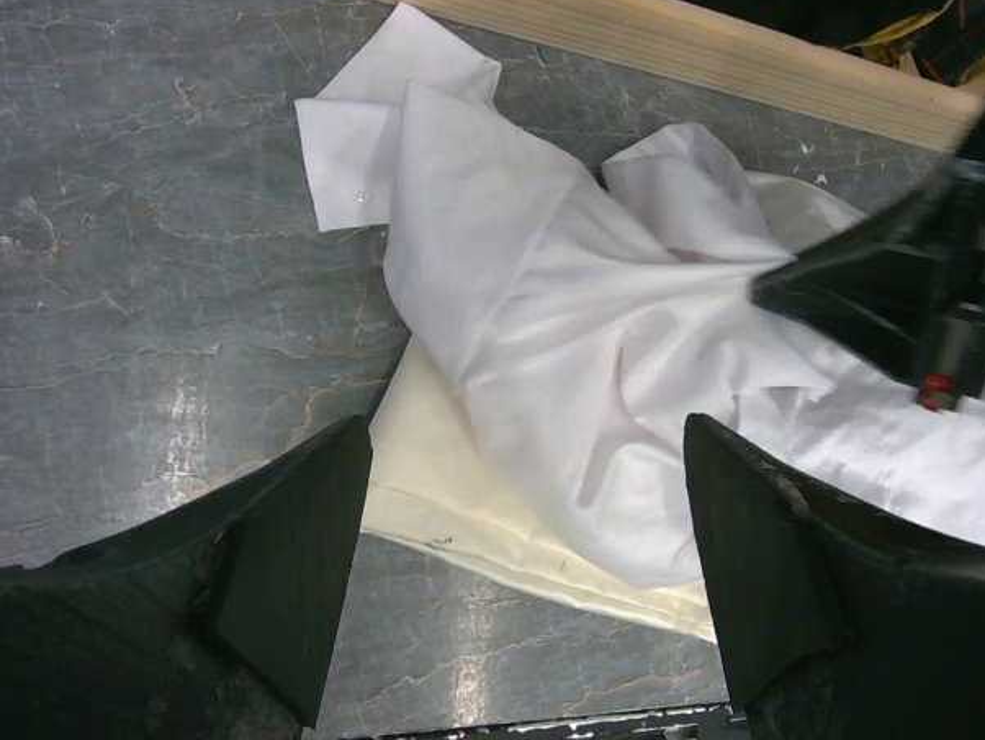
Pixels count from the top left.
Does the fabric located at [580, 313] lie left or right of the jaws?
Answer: Right
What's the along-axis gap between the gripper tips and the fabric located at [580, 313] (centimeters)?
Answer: 10.9 cm
